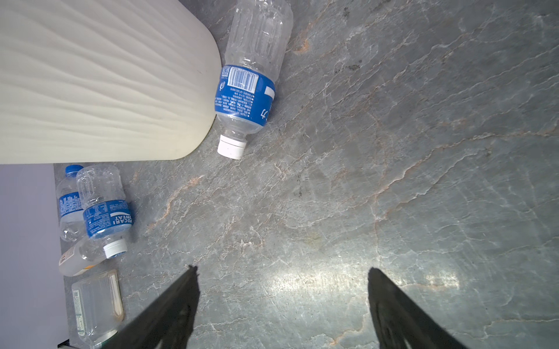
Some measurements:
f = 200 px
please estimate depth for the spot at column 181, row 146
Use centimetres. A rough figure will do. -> 28 cm, roughly.
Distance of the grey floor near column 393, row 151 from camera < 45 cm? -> yes
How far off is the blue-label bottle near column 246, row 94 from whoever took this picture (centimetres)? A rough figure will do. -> It's about 20 cm away.
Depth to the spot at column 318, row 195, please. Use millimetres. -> Estimated at 224 mm.
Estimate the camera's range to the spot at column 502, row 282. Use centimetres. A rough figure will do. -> Depth: 16 cm.
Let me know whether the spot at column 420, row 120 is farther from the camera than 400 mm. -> no
